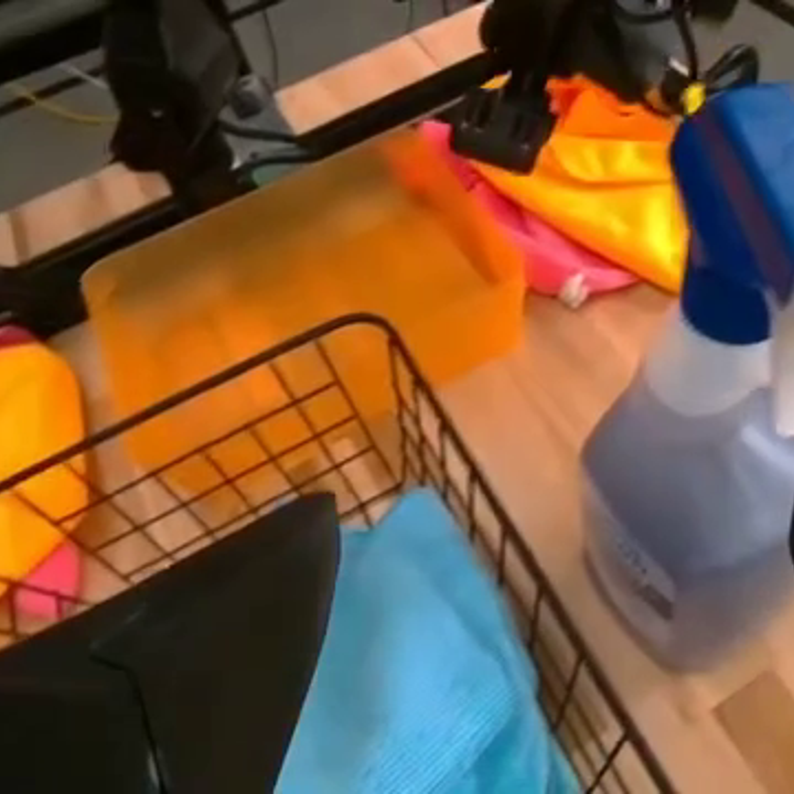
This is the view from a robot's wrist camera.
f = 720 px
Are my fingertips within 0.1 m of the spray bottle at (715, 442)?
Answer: No
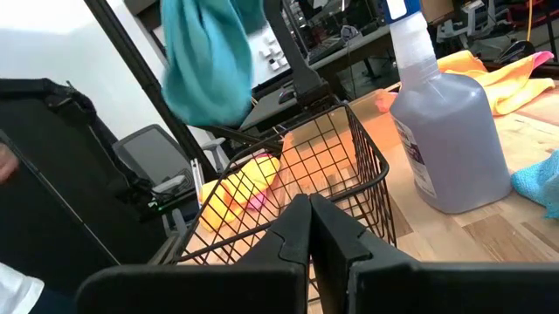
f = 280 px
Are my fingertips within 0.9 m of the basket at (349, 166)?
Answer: Yes
